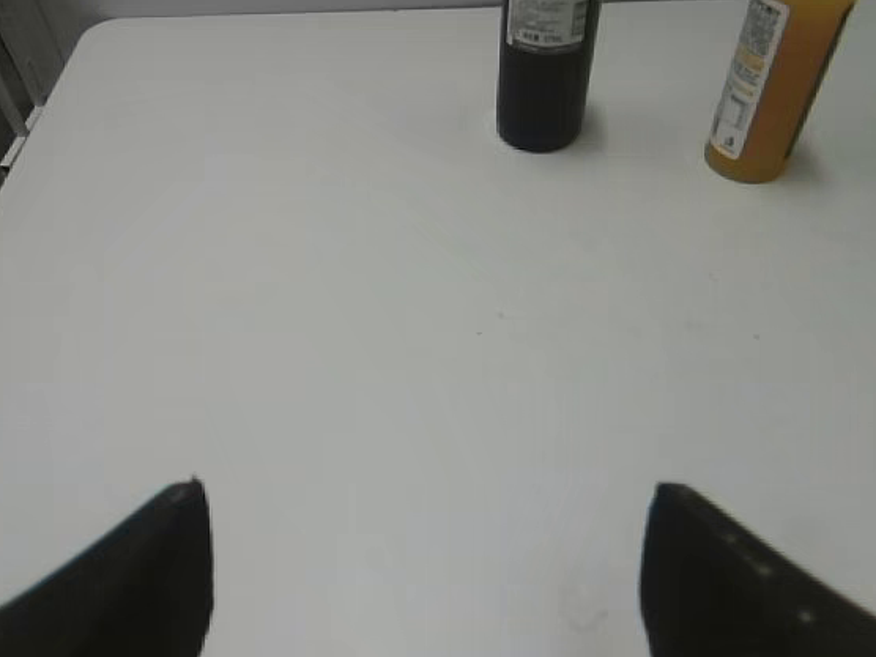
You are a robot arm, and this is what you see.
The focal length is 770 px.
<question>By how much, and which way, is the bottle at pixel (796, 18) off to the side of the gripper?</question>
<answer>Roughly 7.3 in right.</answer>
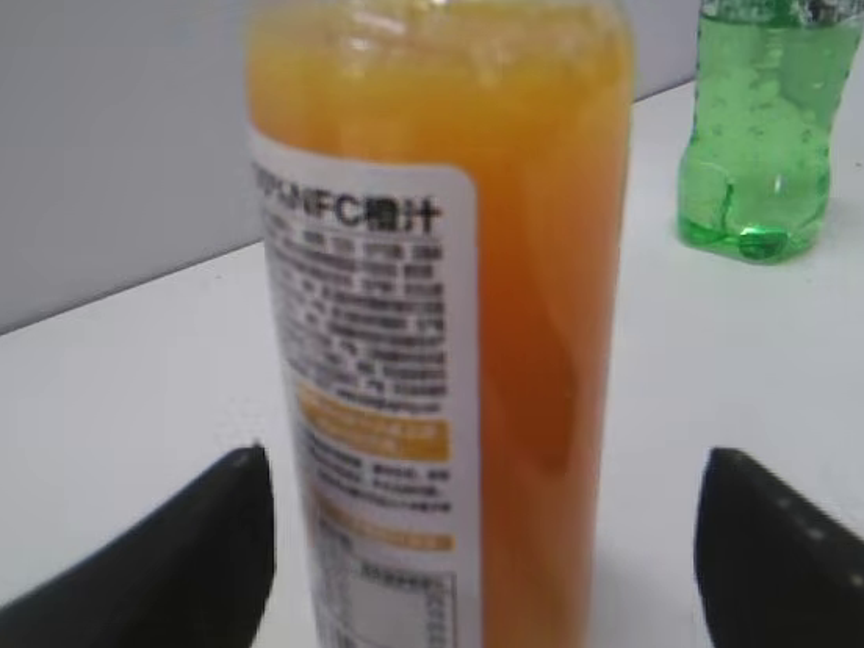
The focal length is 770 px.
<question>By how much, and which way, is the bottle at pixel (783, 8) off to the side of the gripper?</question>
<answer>Roughly 4.6 in right.</answer>
